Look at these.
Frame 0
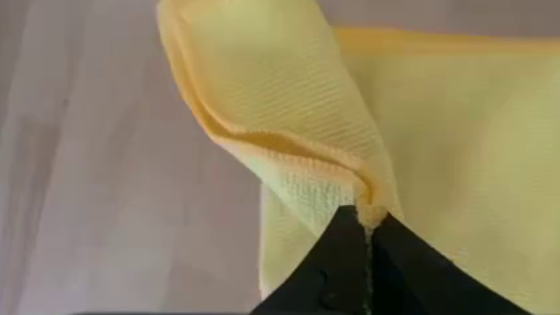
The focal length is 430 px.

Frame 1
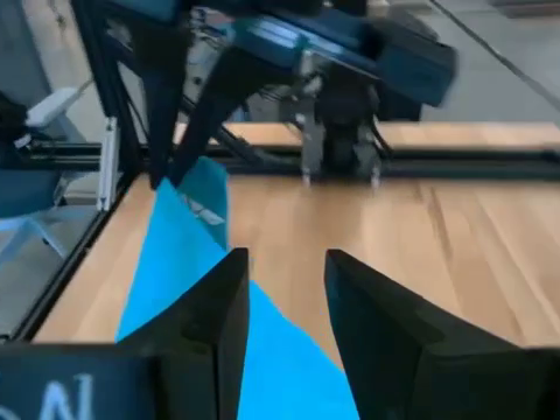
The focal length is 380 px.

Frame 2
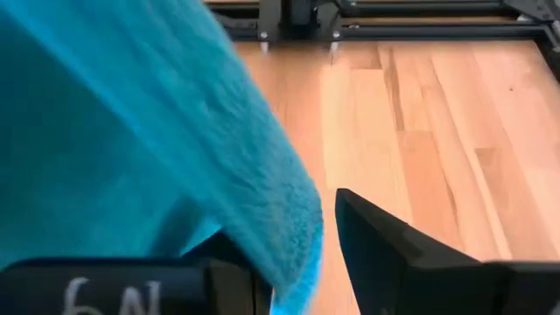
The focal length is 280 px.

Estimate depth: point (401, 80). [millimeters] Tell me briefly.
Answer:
407 mm, roughly.
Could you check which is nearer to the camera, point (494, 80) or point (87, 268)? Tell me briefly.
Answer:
point (87, 268)
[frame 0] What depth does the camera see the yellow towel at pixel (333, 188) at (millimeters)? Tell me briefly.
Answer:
Around 123 mm.
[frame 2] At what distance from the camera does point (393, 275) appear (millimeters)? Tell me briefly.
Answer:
Looks like 64 mm.
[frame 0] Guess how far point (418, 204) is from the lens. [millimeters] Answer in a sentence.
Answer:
It's about 176 mm away.
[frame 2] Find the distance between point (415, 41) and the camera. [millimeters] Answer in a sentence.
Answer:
It's roughly 443 mm from the lens.
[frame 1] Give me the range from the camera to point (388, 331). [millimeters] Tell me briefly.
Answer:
Somewhere near 72 mm.
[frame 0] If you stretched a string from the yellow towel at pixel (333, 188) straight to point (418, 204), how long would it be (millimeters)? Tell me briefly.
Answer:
About 68 mm.
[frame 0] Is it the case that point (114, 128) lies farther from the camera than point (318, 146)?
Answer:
Yes
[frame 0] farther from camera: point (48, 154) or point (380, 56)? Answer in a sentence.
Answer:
The more distant is point (48, 154).
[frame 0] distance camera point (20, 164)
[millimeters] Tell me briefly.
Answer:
About 269 mm.
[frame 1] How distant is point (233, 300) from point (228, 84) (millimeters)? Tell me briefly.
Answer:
Approximately 99 mm.
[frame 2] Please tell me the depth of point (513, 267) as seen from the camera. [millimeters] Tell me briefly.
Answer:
About 36 mm from the camera.
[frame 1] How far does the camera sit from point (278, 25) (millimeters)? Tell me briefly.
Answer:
145 mm from the camera.
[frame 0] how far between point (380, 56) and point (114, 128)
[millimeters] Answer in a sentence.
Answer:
It comes to 146 mm.
